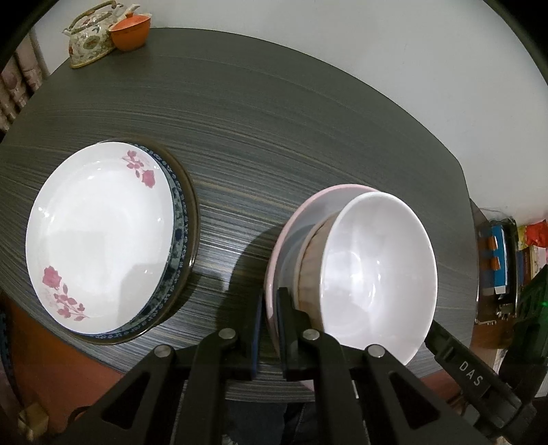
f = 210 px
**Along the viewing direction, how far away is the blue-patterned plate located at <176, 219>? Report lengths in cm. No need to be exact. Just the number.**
16

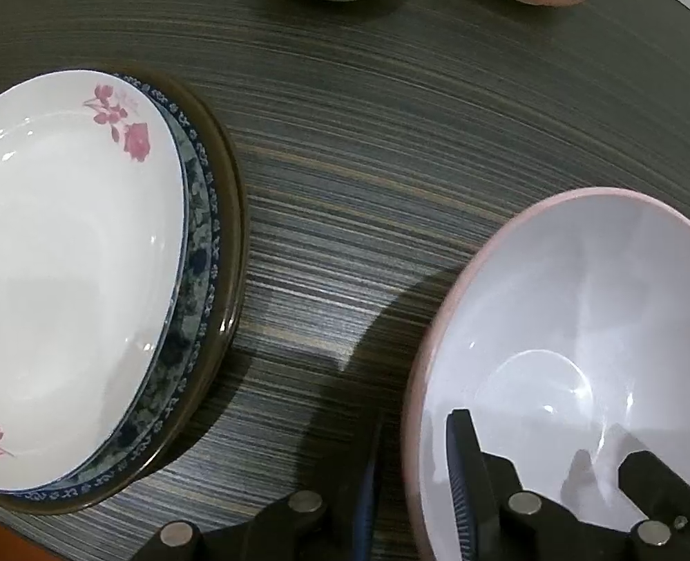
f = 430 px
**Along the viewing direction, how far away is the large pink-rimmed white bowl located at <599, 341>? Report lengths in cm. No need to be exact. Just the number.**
16

